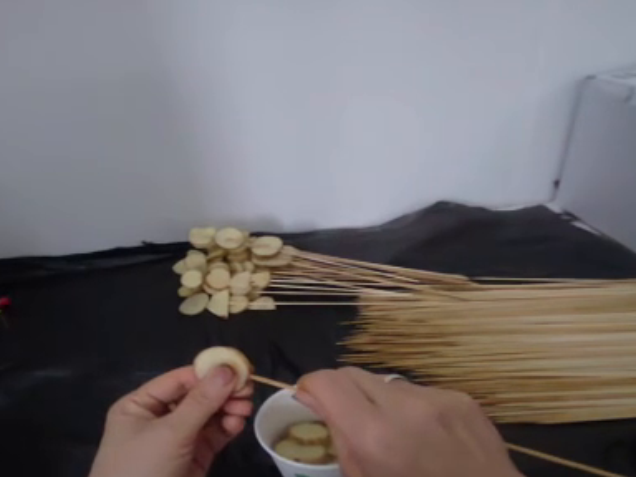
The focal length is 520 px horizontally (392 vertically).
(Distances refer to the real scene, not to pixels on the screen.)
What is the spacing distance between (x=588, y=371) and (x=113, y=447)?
14.17 inches

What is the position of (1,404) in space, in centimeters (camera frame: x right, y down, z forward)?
(-28.4, 19.9, 41.7)

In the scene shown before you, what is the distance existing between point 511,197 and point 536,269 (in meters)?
0.201

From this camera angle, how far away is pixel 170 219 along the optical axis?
2.231 ft

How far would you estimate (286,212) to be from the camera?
2.325ft

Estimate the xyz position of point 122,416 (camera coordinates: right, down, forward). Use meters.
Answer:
(-0.110, 0.132, 0.272)

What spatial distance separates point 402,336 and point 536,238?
0.290 metres

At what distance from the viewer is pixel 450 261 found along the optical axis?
24.29 inches

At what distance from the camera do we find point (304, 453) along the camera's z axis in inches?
12.41

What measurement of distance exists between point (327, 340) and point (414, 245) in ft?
0.744

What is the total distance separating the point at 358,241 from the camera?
677 mm

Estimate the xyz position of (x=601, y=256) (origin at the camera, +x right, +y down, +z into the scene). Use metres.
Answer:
(0.297, 0.027, 0.625)

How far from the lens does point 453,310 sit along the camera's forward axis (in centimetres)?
50.4

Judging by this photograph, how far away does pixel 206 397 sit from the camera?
0.274m

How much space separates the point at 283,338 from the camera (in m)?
0.490

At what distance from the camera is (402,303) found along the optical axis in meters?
0.538
